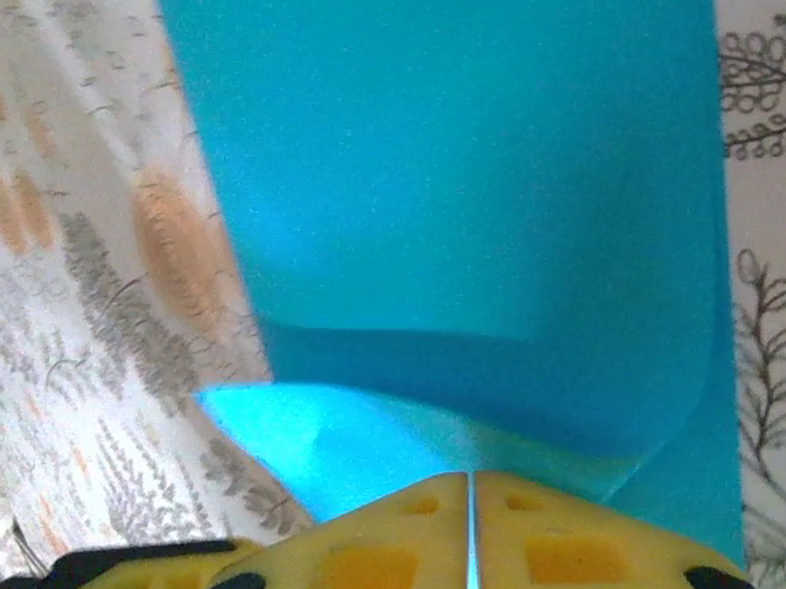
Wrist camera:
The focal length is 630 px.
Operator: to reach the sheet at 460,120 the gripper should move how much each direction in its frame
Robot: left 0.2 cm, up 5.4 cm, forward 1.3 cm
